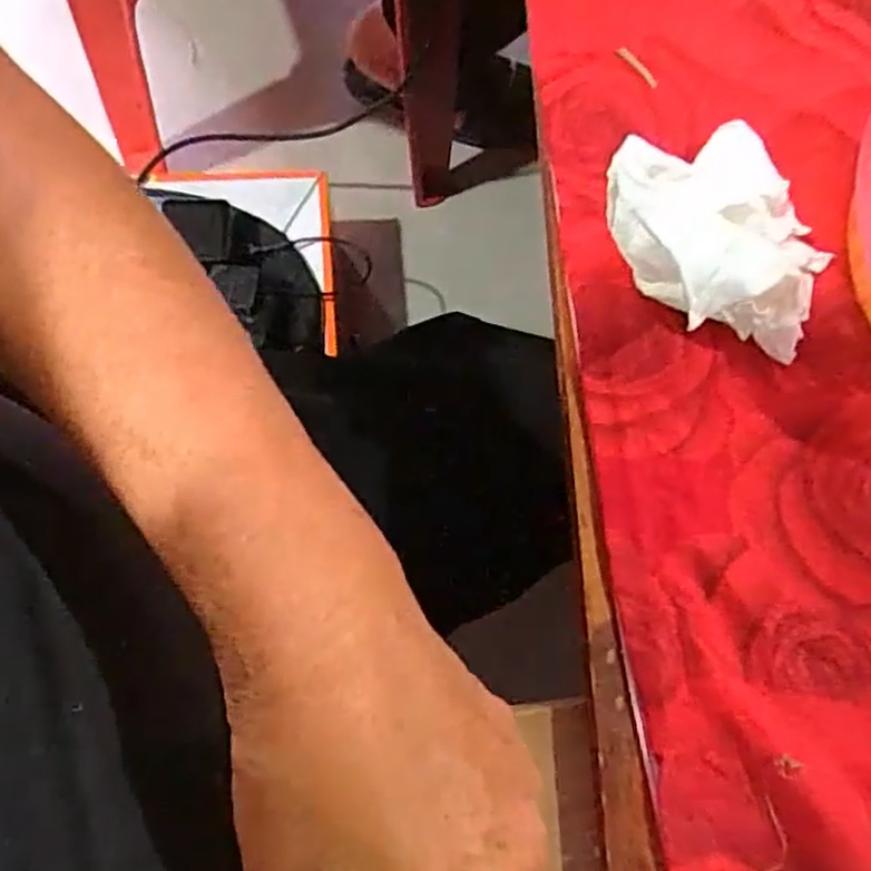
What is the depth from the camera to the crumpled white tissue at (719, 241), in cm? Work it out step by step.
Opposite edges: (647, 141), (779, 363)
Actual size across the line of sight ≈ 9.7 cm
Size in the image = √((779 − 647)² + (363 − 141)²) = 258 px
Focal length ≈ 800 px
Depth = focal length × actual size ÷ size in the image = 800 × 9.7 ÷ 258 = 30.1 cm
